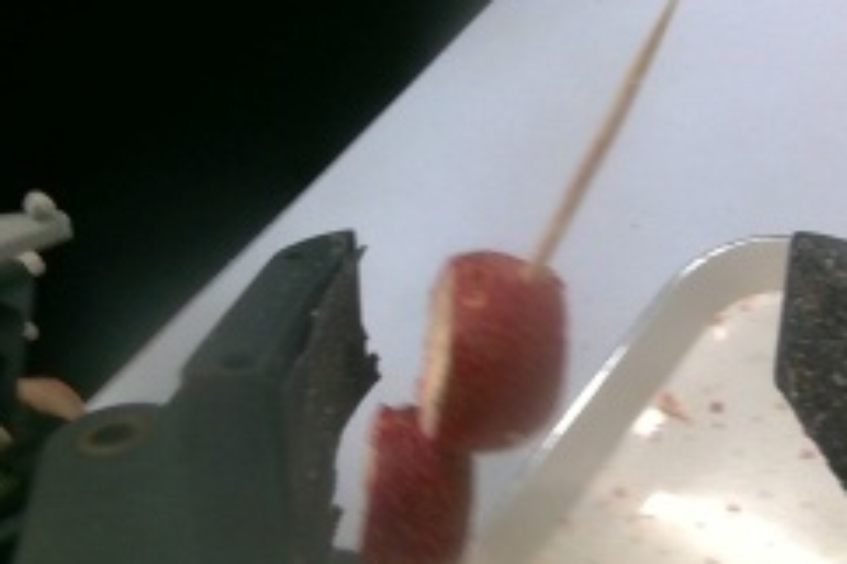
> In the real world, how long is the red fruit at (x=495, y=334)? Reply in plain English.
Based on the photo, the length of the red fruit at (x=495, y=334) is estimated at 1.1 in.
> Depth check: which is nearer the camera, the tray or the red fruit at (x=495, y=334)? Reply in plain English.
Of the tray and the red fruit at (x=495, y=334), the shallower in depth is the red fruit.
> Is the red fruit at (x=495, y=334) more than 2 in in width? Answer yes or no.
No.
